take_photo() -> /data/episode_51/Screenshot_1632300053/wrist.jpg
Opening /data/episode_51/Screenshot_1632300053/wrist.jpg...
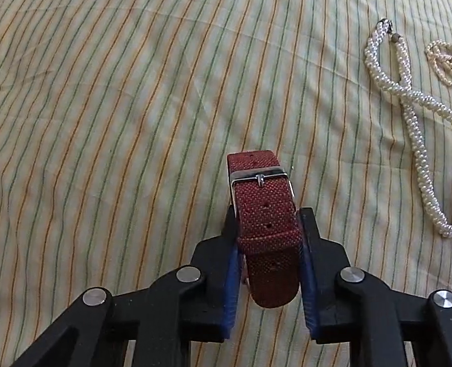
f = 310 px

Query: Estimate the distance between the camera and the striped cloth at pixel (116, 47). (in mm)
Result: 164 mm or so.
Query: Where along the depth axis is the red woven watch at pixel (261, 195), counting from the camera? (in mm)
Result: That's 101 mm.
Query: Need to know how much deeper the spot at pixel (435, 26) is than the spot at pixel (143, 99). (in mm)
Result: Depth difference is 38 mm.
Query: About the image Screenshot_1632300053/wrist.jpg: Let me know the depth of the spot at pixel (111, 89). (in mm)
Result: Roughly 159 mm.
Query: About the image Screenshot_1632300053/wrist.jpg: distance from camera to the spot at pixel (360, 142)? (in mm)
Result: It's roughly 167 mm from the lens.
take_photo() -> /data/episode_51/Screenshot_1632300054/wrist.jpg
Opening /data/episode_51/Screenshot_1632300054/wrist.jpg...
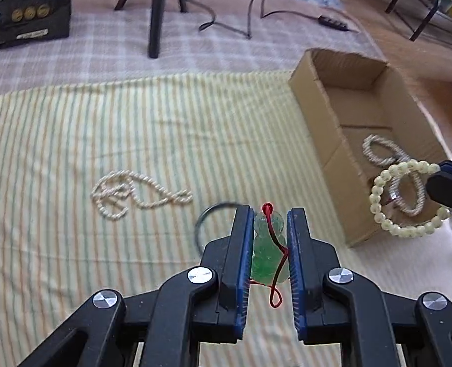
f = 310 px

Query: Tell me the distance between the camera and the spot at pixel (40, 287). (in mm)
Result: Roughly 218 mm from the viewpoint.
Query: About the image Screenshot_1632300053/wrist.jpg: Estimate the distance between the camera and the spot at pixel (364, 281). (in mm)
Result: The camera is 75 mm from the spot at pixel (364, 281).
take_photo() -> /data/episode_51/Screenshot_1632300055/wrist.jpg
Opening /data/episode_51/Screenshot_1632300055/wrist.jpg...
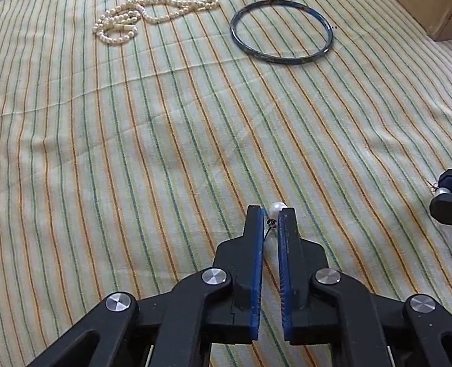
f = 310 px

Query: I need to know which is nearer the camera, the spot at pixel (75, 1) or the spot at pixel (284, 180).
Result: Looks like the spot at pixel (284, 180).
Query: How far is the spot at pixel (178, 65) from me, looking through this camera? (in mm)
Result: 171 mm, roughly.
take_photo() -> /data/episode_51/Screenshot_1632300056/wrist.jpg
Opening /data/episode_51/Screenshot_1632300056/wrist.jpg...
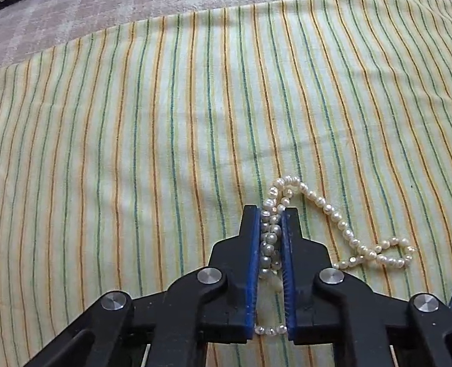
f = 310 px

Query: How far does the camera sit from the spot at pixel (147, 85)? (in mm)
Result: It's 154 mm away.
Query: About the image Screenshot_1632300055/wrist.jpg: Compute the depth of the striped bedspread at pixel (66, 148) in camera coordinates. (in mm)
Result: About 152 mm from the camera.
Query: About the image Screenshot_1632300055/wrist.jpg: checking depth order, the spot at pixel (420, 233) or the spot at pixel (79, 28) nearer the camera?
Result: That would be the spot at pixel (420, 233).
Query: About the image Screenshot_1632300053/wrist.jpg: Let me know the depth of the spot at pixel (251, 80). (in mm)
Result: Around 168 mm.
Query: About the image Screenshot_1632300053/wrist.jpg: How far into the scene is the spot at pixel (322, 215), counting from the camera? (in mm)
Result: 159 mm or so.
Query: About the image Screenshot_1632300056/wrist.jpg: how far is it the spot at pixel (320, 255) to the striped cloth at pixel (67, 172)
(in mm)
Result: About 121 mm apart.
